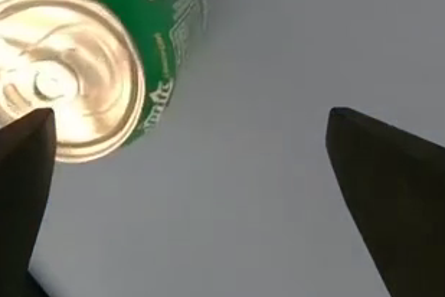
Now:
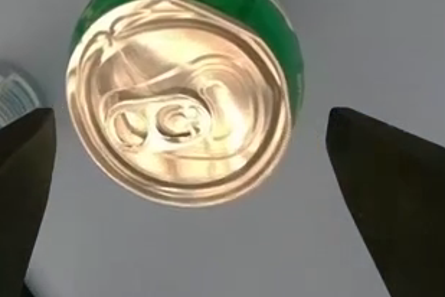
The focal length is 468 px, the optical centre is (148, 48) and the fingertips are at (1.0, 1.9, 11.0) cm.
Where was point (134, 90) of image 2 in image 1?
[13, 63]
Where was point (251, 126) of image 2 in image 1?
[114, 82]
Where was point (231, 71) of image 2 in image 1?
[85, 36]
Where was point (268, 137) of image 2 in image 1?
[132, 91]
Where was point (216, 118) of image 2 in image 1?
[82, 79]
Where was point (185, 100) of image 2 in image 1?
[52, 65]
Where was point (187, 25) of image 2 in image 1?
[46, 4]
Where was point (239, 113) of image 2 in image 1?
[103, 72]
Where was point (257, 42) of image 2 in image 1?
[102, 10]
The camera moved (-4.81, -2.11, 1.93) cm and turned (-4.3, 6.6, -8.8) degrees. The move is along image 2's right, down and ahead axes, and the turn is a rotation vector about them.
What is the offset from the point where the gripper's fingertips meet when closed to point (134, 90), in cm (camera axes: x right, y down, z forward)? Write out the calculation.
Match in image 1: (13, 63)
Lens distortion: small
Corrected for the turn = (13, 63) rotated by (4.3, -6.6, 8.8) degrees = (-46, 2)
Disparity in x = -46 − 134 = -180 px
Pixels from centre = -46 − 148 = -194 px
Depth = (focal length × move right − pixels from centre × move ahead) / disparity = (468 × (-4.81) − (-194) × 1.93) / (-180) = (-2251.08 − (-374.42)) / (-180) = -1876.66 / (-180) = 10.4 cm
Right of the camera = (x − centre x) × depth / focal length = (134 − 148) × 10.4 / 468 = -0.3 cm
Down from the camera = (y − centre y) × depth / focal length = (90 − 48) × 10.4 / 468 = 0.9 cm
Offset = (right, down, depth) − fingertips = (-0.3, 0.9, 10.4) − (1.0, 1.9, 11.0) = (-1.3, -1.0, -0.6) cm
Would closing now pinch that exact spot? maybe
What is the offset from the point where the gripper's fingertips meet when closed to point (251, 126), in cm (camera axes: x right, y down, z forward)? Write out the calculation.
Match in image 1: (114, 82)
Lens distortion: small
Corrected for the turn = (114, 82) rotated by (4.3, -6.6, 8.8) degrees = (57, 37)
Disparity in x = 57 − 251 = -194 px
Pixels from centre = 57 − 148 = -91 px
Depth = (focal length × move right − pixels from centre × move ahead) / disparity = (468 × (-4.81) − (-91) × 1.93) / (-194) = (-2251.08 − (-175.63)) / (-194) = -2075.45 / (-194) = 10.7 cm
Right of the camera = (x − centre x) × depth / focal length = (251 − 148) × 10.7 / 468 = 2.4 cm
Down from the camera = (y − centre y) × depth / focal length = (126 − 48) × 10.7 / 468 = 1.8 cm
Offset = (right, down, depth) − fingertips = (2.4, 1.8, 10.7) − (1.0, 1.9, 11.0) = (1.4, -0.1, -0.3) cm
Would closing now pinch that exact spot? yes
